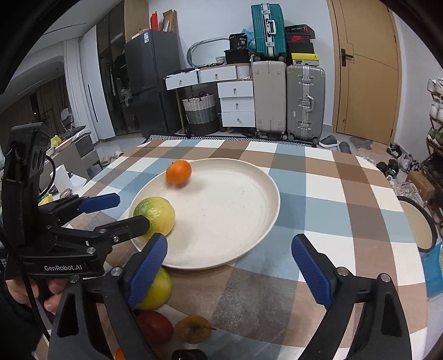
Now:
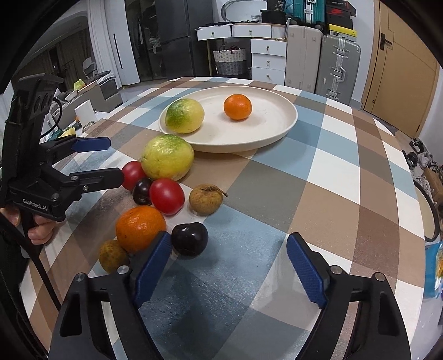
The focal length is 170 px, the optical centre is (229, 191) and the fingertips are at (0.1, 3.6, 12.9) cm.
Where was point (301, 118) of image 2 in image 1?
[283, 187]
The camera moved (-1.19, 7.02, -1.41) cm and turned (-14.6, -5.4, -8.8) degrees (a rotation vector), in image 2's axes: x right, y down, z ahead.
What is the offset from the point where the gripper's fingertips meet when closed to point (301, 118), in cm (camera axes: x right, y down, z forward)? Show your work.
Match in image 1: (283, 187)
Lens distortion: too large to triangulate
Estimated depth ≈ 24.4 cm
Right of the camera ≈ 11.8 cm
Down from the camera ≈ -12.0 cm
From the fingertips = (right, down, depth) - fingertips = (11.8, -12.0, 24.4) - (0.1, 3.6, 12.9) = (11.7, -15.6, 11.5) cm
Between the fingers? no
